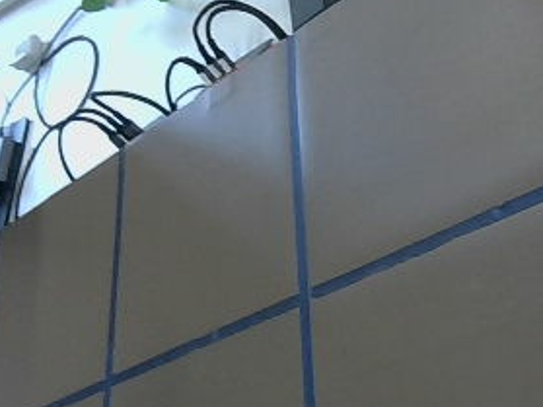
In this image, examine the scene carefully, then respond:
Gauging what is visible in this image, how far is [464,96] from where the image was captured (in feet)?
1.95

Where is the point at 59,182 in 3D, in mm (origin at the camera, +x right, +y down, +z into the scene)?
(-257, -27, 1120)

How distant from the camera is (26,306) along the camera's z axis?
95.4cm

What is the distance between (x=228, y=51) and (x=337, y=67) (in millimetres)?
254

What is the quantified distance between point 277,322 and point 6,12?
1.00m

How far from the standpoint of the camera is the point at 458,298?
0.55 meters

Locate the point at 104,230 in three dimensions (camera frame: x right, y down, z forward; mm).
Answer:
(-160, 26, 884)

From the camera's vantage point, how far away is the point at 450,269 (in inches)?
21.99

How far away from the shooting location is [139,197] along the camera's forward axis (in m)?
0.86

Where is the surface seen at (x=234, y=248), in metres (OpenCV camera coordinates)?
(-0.029, 0.035, 0.727)

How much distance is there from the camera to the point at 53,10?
1339 millimetres

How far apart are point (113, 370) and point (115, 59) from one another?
18.75 inches

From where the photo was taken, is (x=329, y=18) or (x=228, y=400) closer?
(x=228, y=400)

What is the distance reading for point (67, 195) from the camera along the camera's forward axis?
96.5cm

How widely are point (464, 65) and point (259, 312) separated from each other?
0.24 metres

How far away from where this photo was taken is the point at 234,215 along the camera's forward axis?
739 millimetres

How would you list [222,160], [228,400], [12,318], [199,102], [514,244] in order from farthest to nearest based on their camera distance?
[12,318] > [199,102] > [222,160] > [228,400] > [514,244]

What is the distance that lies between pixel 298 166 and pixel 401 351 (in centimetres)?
18.9

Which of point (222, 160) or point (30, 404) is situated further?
point (30, 404)

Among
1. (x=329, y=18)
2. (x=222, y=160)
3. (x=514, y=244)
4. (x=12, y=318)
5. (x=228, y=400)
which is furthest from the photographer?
(x=12, y=318)

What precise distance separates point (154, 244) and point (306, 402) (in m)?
0.26

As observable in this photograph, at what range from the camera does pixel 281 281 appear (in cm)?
67.2
